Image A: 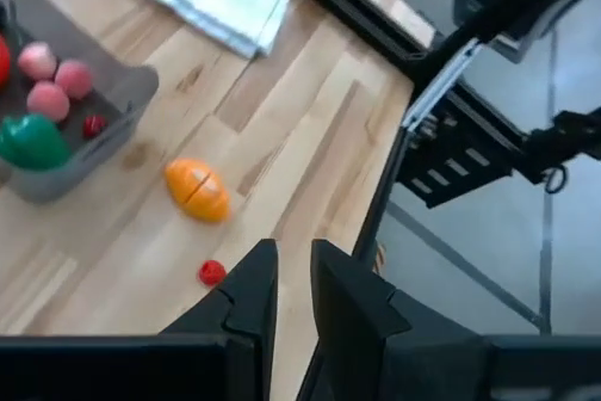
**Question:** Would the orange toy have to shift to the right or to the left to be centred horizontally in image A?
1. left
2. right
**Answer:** 2

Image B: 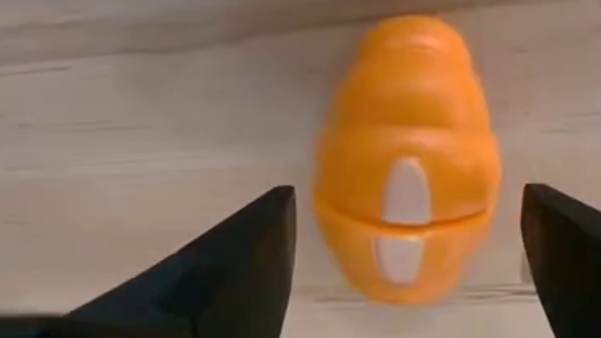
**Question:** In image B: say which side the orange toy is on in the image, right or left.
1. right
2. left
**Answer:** 1

